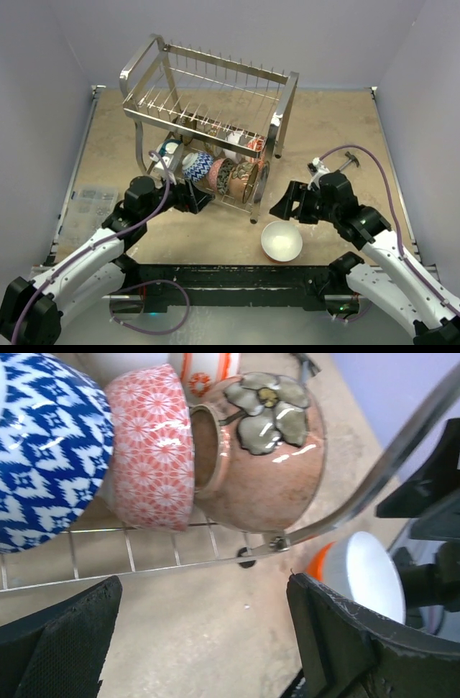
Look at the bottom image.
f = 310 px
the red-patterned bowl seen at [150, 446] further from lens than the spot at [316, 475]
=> No
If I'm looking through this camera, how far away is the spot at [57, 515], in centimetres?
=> 15 cm
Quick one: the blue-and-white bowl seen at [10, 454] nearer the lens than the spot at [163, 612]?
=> Yes
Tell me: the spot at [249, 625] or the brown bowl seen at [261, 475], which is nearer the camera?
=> The brown bowl seen at [261, 475]
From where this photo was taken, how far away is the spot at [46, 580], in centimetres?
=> 23 cm
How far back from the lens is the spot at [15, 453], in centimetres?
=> 13 cm
